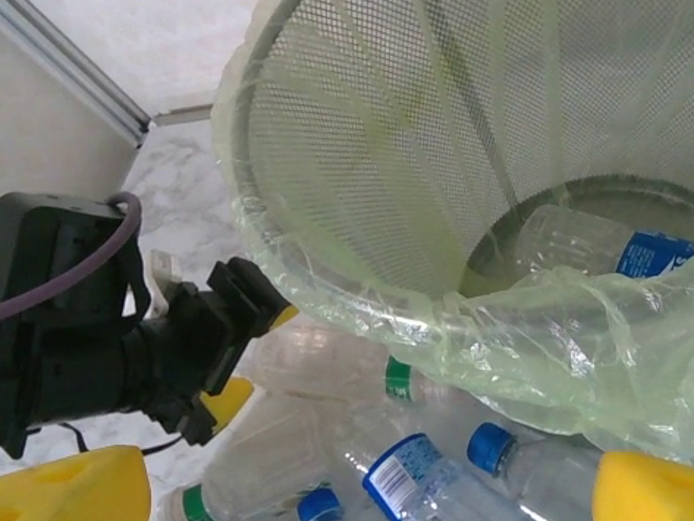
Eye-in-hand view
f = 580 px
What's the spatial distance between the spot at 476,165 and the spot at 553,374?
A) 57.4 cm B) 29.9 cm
B

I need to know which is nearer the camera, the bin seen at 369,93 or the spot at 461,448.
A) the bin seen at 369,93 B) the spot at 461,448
A

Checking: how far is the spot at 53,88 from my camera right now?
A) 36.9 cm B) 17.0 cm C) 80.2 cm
C

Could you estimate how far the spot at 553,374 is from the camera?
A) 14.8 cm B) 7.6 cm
A

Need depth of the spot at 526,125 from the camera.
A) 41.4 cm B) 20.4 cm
A

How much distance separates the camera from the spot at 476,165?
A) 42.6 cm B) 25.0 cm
A

